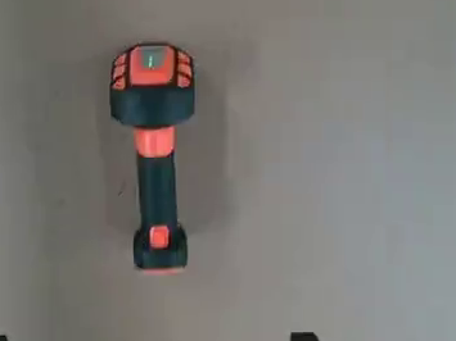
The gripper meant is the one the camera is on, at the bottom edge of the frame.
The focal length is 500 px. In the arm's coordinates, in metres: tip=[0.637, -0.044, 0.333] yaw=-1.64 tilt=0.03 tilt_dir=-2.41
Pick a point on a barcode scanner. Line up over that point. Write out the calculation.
Barcode scanner: pixel (152, 159)
Where the gripper would land: (165, 187)
Gap right in the image: about -0.010 m
Gap up in the image: about 0.025 m
Image right, in the arm's axes = (cos(yaw), sin(yaw)) = (cos(-1.64), sin(-1.64)) = (-0.069, -0.998)
Image up, in the arm's axes = (-sin(yaw), cos(yaw)) = (0.998, -0.069)
Move = gap right * image right + gap up * image up = -0.010 * (-0.069, -0.998) + 0.025 * (0.998, -0.069) = (0.026, 0.008) m
New position = tip + move = (0.637, -0.044) + (0.026, 0.008) = (0.663, -0.036) m
Distance to move = sqrt(0.026^2 + 0.008^2) = 0.027 m
Lined up before the move (within 0.02 m)? 0.027 >= 0.02, so no
